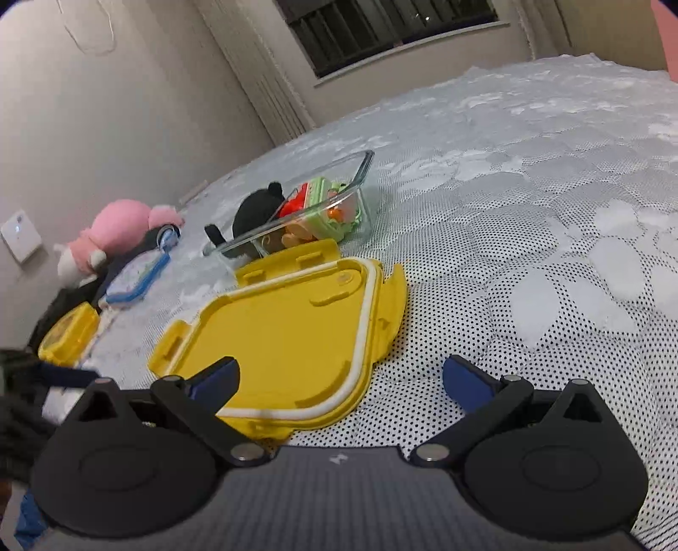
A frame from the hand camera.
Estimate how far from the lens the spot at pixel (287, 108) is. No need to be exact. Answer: Close to 1.93 m.
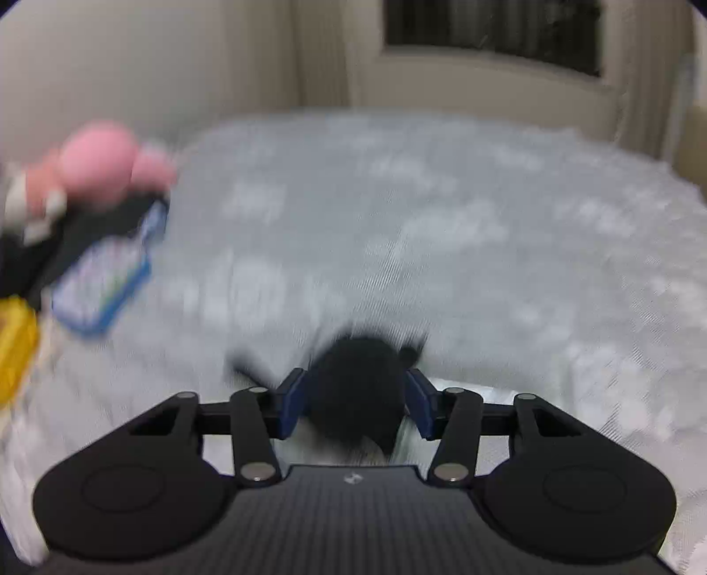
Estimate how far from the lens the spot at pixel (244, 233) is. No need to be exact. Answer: Close to 0.45 m.
